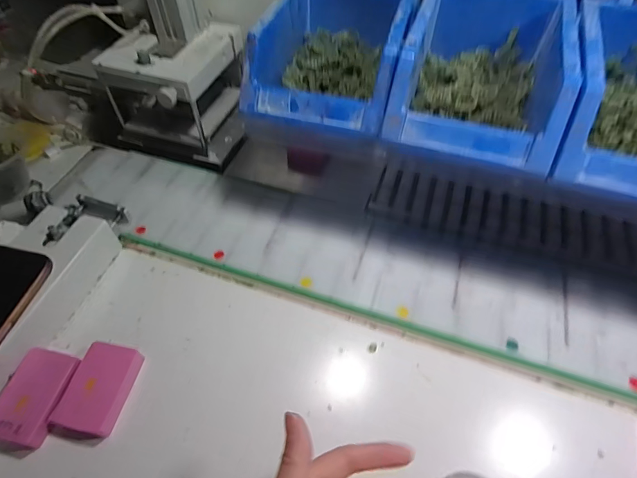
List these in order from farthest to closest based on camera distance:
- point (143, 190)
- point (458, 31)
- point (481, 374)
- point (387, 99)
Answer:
point (143, 190) → point (458, 31) → point (481, 374) → point (387, 99)

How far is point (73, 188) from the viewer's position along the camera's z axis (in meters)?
0.464

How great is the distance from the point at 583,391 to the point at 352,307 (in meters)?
0.202

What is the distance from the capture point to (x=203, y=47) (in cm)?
45.1

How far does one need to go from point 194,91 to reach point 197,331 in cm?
25.8

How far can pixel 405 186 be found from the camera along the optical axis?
48.2 cm

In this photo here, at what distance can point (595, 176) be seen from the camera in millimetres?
287

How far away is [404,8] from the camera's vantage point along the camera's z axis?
0.345m

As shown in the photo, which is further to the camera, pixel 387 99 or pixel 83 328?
pixel 83 328

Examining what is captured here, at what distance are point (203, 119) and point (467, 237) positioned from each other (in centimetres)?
35.3

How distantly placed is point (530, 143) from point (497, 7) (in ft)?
0.543

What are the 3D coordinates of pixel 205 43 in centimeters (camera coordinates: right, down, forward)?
(-13.2, -22.6, 45.4)

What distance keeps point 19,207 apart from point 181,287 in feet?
0.694

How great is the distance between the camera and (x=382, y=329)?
0.370 metres

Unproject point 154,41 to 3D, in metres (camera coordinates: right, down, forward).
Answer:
(-0.201, -0.241, 0.477)

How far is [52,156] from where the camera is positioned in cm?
52.5

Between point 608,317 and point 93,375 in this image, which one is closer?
point 93,375

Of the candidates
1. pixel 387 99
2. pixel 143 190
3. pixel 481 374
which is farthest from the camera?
pixel 143 190

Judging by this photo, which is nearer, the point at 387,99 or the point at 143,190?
the point at 387,99

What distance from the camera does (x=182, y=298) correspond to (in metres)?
0.382

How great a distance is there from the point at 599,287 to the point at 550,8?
25.8 cm

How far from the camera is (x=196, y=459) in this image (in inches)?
12.13

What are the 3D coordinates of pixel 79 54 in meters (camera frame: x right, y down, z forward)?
(-0.420, -0.323, 0.678)
